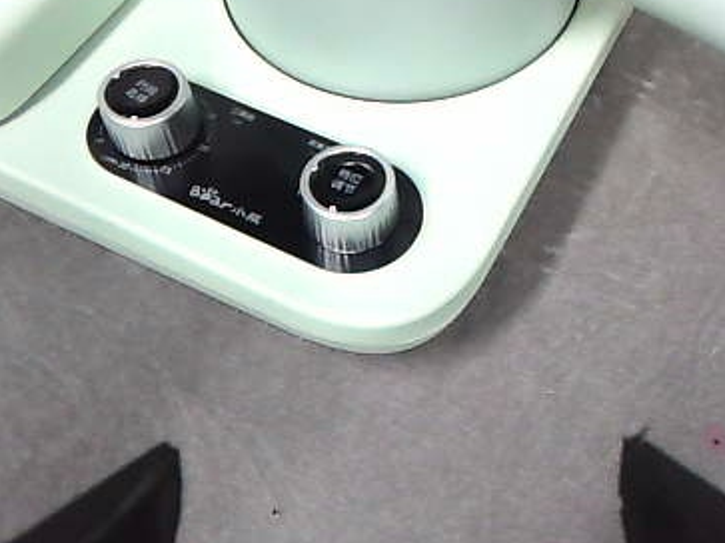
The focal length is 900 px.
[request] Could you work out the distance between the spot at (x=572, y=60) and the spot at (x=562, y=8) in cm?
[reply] about 2.2 centimetres
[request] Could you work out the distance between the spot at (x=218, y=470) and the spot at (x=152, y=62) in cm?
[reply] about 15.2 centimetres
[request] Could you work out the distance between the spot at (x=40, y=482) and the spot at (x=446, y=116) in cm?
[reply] about 20.2 centimetres
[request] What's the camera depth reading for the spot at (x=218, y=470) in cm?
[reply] about 33.3 centimetres
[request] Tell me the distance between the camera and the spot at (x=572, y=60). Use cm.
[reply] about 35.7 centimetres
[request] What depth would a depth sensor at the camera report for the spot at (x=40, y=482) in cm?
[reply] about 33.4 centimetres
